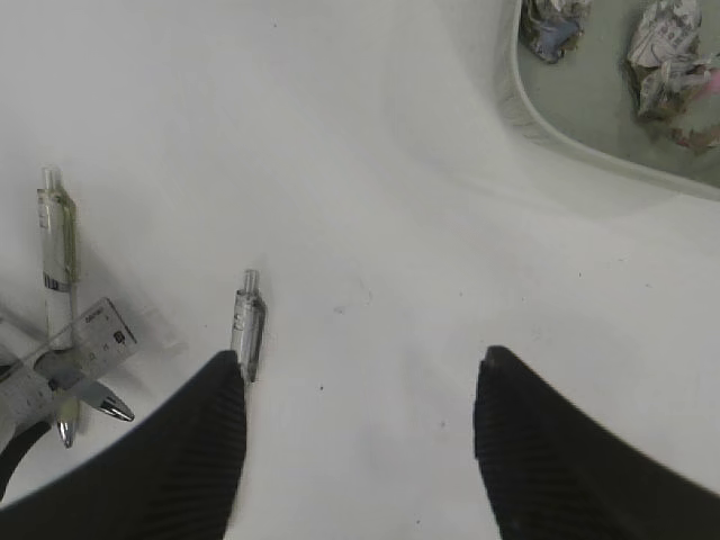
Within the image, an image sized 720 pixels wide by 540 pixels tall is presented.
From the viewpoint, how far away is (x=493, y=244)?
0.28 m

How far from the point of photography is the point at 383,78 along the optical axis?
0.28 meters

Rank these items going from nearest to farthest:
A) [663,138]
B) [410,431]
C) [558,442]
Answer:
[558,442], [663,138], [410,431]

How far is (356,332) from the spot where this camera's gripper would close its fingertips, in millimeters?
174

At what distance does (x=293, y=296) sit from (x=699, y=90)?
21.5 cm

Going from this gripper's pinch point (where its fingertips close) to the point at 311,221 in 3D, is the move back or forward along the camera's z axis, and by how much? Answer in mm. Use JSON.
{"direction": "forward", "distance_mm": 167}

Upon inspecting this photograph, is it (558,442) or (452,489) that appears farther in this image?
(452,489)

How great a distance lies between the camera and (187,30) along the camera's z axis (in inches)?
11.00

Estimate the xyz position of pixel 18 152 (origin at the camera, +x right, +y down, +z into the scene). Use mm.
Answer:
(-179, -50, 290)

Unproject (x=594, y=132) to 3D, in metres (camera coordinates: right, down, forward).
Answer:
(0.115, -0.058, 0.275)

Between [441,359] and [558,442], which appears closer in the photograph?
[558,442]

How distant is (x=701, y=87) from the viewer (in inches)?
9.73

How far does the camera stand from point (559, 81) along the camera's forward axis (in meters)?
0.27

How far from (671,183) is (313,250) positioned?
0.18m

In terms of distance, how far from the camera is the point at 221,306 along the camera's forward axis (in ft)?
0.97

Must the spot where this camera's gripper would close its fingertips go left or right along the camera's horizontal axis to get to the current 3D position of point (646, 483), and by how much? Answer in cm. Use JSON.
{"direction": "right", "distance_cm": 3.7}

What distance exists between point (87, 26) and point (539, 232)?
0.828ft

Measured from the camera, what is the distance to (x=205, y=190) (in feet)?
0.94

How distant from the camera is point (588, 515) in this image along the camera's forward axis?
0.07 metres

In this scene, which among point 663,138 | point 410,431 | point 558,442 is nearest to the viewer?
point 558,442

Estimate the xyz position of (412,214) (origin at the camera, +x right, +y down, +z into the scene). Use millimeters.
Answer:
(26, -18, 285)

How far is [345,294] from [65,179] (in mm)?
158

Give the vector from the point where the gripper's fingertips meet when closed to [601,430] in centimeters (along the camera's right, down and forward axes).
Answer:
(3.8, 0.2, -3.6)

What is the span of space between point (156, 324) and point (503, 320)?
0.18 meters

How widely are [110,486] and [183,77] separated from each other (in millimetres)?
249

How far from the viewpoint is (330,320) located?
293mm

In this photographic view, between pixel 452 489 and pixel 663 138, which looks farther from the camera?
pixel 452 489
